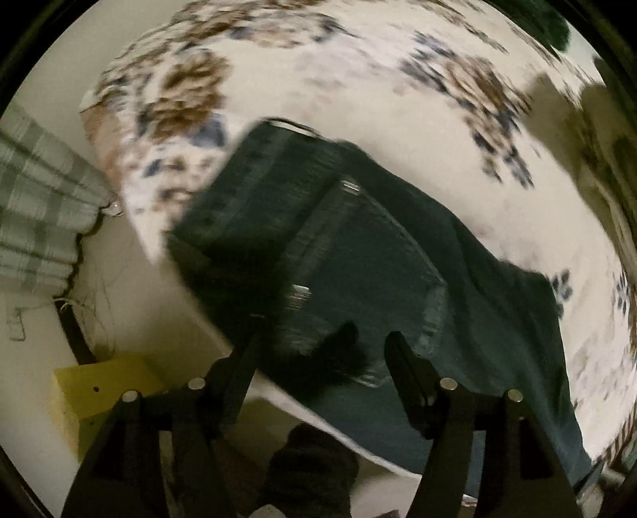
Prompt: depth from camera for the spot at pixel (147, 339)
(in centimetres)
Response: About 70.4 centimetres

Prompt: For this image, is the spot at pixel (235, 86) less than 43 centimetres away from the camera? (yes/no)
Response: Yes

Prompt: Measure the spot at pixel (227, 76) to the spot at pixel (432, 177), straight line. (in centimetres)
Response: About 27.9 centimetres

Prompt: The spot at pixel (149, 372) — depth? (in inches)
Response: About 26.7 inches

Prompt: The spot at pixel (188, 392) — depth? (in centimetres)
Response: About 6.6 centimetres

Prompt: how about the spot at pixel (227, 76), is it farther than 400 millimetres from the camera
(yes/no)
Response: No

